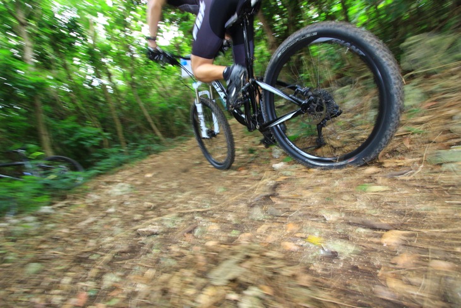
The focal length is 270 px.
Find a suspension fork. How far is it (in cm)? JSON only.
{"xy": [201, 110], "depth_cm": 269.3}
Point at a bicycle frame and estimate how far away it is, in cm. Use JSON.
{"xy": [249, 97], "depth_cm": 211.3}
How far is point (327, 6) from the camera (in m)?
2.981
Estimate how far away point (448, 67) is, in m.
2.102
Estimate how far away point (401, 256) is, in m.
1.098
